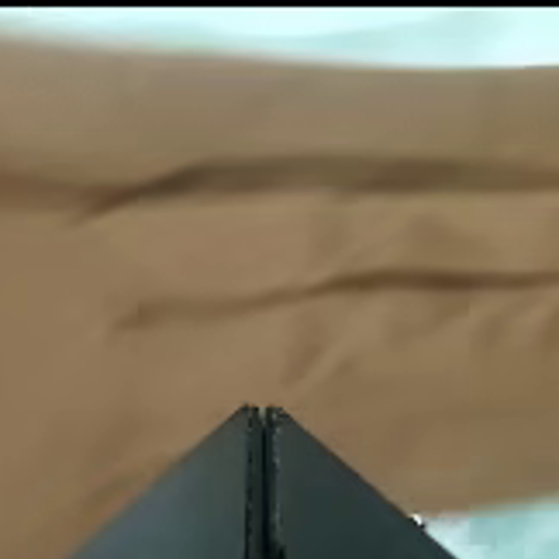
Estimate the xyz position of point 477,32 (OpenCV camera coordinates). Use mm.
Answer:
(94, -117, 396)

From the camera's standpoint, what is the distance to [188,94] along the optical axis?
302 millimetres

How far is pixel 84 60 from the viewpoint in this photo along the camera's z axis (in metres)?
0.28

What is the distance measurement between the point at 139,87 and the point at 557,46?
9.62 inches

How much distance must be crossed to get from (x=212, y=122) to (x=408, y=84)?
10.4 cm

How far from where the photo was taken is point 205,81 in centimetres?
30.6

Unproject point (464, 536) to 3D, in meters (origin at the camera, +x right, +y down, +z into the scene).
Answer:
(0.088, 0.122, 0.390)

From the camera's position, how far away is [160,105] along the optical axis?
295 millimetres

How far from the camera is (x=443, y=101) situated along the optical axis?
37.9 cm

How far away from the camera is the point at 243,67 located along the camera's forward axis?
12.42 inches

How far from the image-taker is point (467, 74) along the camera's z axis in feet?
1.28

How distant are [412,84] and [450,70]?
27 millimetres

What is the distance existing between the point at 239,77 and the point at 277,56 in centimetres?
2.0

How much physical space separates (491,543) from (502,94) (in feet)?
0.71

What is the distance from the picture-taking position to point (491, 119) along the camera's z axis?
393mm

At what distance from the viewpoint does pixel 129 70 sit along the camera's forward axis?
0.29 meters

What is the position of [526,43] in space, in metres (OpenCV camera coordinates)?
(0.123, -0.118, 0.417)

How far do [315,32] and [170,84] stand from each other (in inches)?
2.83
